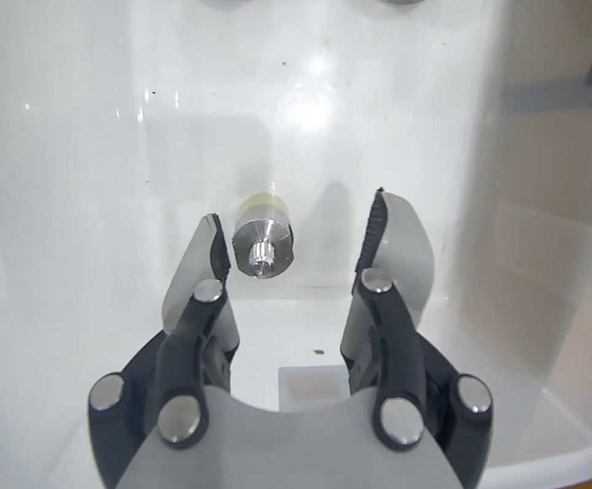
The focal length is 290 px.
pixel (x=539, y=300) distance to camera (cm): 11
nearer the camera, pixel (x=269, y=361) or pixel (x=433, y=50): pixel (x=433, y=50)
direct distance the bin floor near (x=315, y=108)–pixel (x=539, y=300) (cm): 13
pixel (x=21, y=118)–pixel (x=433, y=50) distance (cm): 19
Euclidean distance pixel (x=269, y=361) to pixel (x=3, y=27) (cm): 21
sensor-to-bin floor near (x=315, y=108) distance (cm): 13
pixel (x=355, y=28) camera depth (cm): 12
